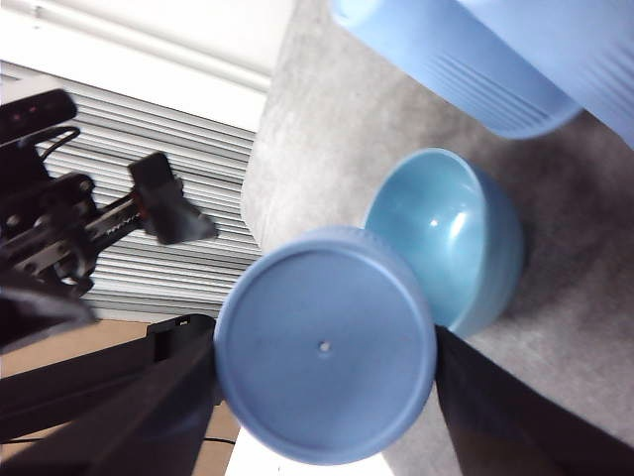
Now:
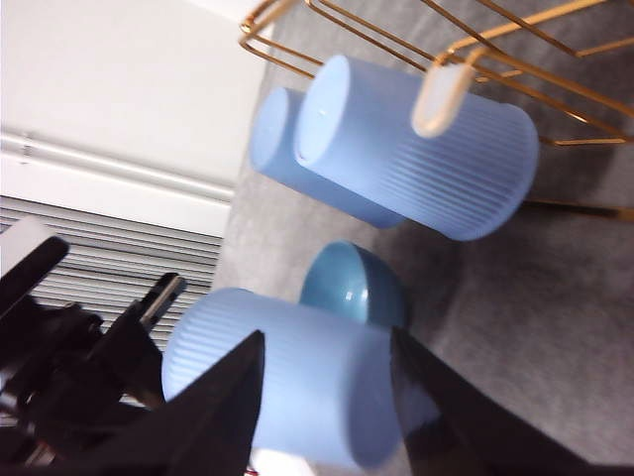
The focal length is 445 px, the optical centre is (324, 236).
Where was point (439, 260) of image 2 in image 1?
[587, 191]
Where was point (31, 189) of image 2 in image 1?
[45, 59]
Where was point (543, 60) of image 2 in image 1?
out of view
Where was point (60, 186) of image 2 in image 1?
[77, 58]
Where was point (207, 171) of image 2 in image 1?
[238, 52]
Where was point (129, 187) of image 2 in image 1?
[152, 65]
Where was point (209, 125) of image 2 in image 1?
out of view
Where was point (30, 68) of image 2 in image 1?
out of view
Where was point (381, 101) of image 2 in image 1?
out of view
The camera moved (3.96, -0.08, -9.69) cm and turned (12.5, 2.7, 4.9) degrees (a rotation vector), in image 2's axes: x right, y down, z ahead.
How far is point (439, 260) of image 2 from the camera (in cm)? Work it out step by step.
Match in image 1: (587, 191)
Lens distortion: small
Without the rotation = (587, 191) rotated by (-12.5, -2.7, -4.9) degrees = (558, 267)
Disparity in x = 558 - 439 = 119 px
Pixels from centre = 558 - 324 = 234 px
Depth = (focal length * move right - pixels from centre * move ahead) / disparity = (445 * 3.96 - 234 * (-9.69)) / 119 = (1762.2 - (-2267.46)) / 119 = 4029.66 / 119 = 33.9 cm
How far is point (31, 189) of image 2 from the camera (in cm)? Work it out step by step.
Match in image 1: (45, 59)
Lens distortion: small
Without the rotation = (45, 59) rotated by (-12.5, -2.7, -4.9) degrees = (21, 184)
Disparity in x = 21 - 31 = -10 px
Pixels from centre = 21 - 324 = -303 px
Depth = (focal length * move right - pixels from centre * move ahead) / disparity = (445 * 3.96 - (-303) * (-9.69)) / (-10) = (1762.2 - 2936.07) / (-10) = -1173.87 / (-10) = 117.4 cm
